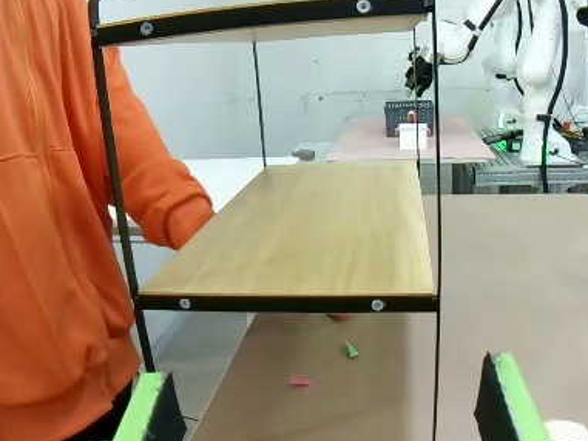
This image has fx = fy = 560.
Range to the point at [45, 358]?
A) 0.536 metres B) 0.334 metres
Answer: A)
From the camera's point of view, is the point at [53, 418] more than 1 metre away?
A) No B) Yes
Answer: A)
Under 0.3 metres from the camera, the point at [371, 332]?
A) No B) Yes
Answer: A)
